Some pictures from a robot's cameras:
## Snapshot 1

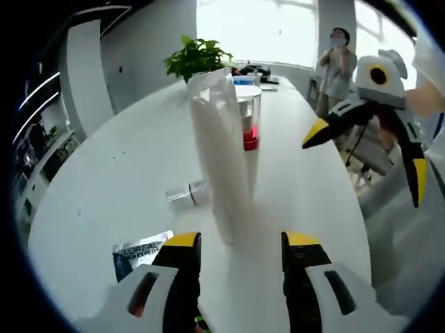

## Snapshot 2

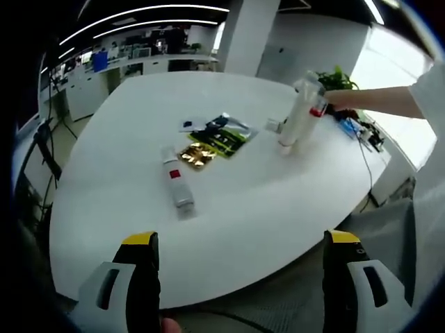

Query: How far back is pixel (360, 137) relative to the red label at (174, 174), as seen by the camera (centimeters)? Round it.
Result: 54cm.
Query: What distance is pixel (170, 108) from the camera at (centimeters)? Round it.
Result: 40cm.
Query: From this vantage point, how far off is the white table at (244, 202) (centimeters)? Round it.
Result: 23cm.
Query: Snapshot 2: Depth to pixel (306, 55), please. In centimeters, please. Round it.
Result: 185cm.
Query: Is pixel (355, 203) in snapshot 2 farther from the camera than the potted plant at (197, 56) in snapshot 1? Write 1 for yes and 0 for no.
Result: 0
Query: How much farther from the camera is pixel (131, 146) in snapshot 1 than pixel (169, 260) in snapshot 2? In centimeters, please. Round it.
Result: 22cm.
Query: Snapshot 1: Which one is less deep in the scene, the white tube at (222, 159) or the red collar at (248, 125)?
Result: The white tube.
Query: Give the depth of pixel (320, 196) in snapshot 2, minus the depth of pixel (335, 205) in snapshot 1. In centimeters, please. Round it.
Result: 7cm.
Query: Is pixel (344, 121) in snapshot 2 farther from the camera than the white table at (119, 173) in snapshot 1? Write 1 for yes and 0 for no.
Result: 1
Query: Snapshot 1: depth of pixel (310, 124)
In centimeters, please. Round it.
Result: 43cm.
